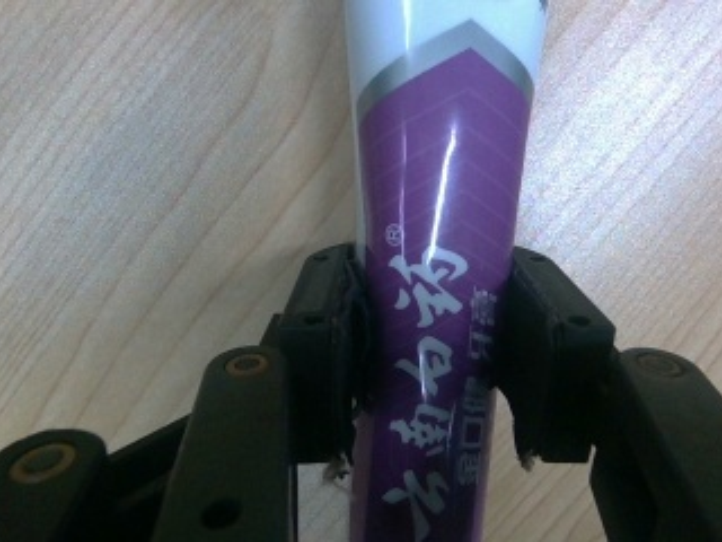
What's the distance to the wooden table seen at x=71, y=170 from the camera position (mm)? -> 102
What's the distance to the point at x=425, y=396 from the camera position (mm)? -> 74
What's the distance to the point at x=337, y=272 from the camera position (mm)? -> 81
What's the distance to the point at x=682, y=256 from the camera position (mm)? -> 104
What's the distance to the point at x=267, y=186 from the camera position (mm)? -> 102
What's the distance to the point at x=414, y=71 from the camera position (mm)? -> 66
